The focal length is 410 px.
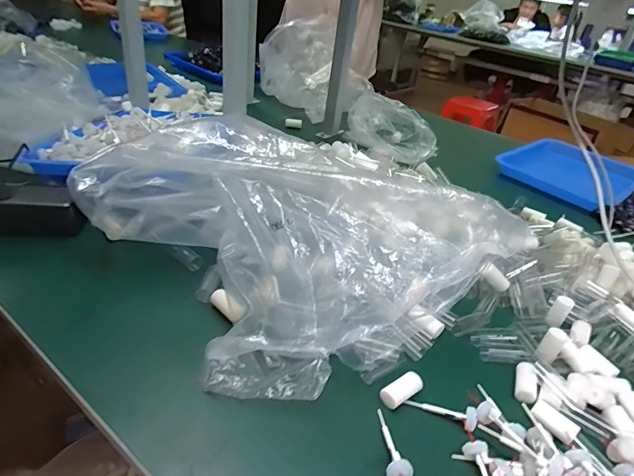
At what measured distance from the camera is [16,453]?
3.036 feet

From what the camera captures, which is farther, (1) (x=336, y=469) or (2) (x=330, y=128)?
(2) (x=330, y=128)

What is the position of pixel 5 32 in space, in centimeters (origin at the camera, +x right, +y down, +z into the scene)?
(-94.6, -62.6, 123.6)

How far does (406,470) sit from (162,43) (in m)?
2.128

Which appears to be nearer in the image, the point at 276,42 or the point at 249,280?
the point at 249,280

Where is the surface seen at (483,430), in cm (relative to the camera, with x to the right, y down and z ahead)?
(15.4, 17.8, 37.6)

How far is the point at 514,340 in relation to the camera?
0.481m

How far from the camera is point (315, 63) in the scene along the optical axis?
1284 millimetres

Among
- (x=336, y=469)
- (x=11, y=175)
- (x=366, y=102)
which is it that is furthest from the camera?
(x=366, y=102)

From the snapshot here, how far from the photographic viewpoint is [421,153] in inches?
35.05

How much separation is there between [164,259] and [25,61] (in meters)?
0.499

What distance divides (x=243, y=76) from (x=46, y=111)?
15.52 inches

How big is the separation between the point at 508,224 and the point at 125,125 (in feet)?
1.849

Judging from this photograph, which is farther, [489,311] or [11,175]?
[11,175]

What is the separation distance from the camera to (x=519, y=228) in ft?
1.357

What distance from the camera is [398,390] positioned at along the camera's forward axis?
39.6cm

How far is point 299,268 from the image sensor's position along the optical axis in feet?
1.392

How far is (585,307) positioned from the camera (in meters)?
0.530

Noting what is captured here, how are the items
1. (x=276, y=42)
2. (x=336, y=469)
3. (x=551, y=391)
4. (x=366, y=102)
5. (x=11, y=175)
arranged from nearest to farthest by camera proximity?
(x=336, y=469) < (x=551, y=391) < (x=11, y=175) < (x=366, y=102) < (x=276, y=42)

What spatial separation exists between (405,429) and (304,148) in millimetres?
373

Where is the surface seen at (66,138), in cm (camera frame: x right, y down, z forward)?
(-37.8, -15.0, 61.4)

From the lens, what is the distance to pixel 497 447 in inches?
14.40

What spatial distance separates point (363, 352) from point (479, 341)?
165mm
